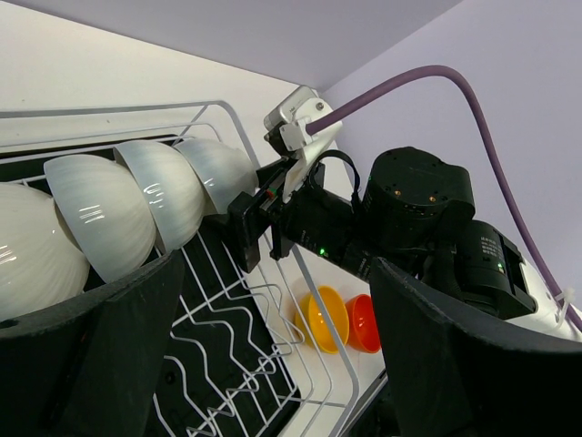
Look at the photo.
<question>What's the distance to the spot at pixel <379, 182> from the camera position? Spell it out.</question>
<answer>Twenty-three centimetres.</answer>
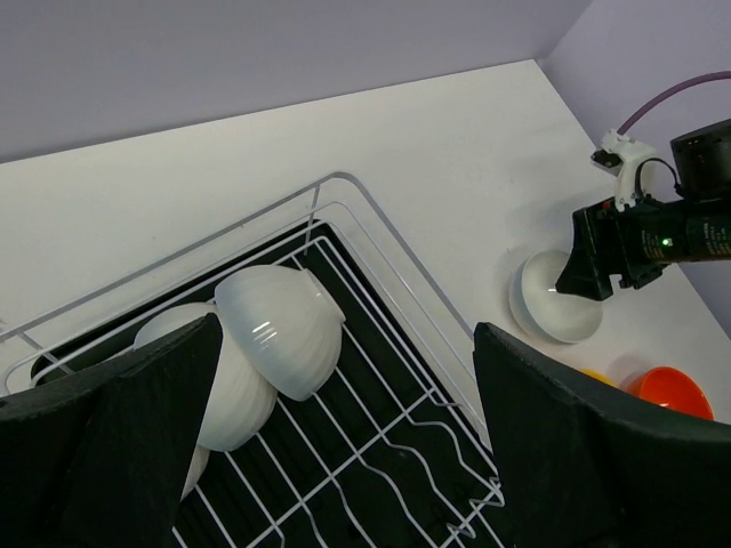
<question>What's the distance to the spot at pixel <442, 362> from the camera position? Spell it out.</question>
<answer>Fifty-two centimetres.</answer>
